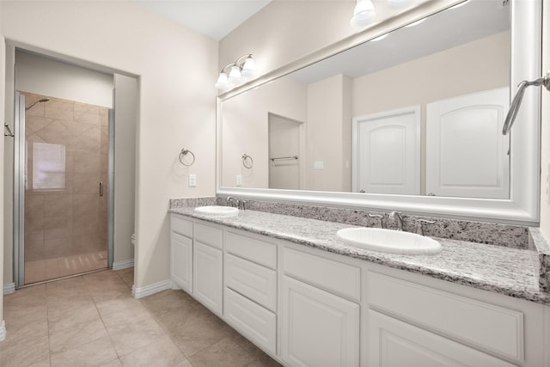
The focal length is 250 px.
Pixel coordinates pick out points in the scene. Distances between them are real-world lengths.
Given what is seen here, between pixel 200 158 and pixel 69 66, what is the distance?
221cm

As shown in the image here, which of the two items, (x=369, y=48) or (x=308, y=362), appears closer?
(x=308, y=362)

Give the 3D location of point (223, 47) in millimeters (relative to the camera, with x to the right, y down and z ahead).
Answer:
(-565, -1477, 2740)

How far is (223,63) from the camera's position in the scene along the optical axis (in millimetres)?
2740

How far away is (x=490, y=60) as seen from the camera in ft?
3.82

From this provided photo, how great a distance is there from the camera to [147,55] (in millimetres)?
2299

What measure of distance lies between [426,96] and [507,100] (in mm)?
335

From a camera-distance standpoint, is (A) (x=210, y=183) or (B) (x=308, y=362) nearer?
(B) (x=308, y=362)

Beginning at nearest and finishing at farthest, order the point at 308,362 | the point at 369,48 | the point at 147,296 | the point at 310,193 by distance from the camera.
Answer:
the point at 308,362, the point at 369,48, the point at 310,193, the point at 147,296

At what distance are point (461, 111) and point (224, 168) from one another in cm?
209

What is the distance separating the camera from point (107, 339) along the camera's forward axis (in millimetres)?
1676

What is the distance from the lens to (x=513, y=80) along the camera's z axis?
1099 mm

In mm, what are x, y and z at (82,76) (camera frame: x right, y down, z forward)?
(-2469, -1364, 3225)

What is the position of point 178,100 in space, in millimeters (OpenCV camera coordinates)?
(-955, -824, 2490)

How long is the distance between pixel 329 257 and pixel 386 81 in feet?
3.67

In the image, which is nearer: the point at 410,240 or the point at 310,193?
the point at 410,240

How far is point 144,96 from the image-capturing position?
89.9 inches

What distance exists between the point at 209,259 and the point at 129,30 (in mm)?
2075

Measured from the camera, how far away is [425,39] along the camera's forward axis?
136 cm

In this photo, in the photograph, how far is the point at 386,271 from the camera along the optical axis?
93 cm

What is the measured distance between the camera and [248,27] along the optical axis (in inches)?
95.3

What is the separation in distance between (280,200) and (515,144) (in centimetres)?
147

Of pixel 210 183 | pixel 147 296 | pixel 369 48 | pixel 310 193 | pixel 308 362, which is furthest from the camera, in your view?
pixel 210 183
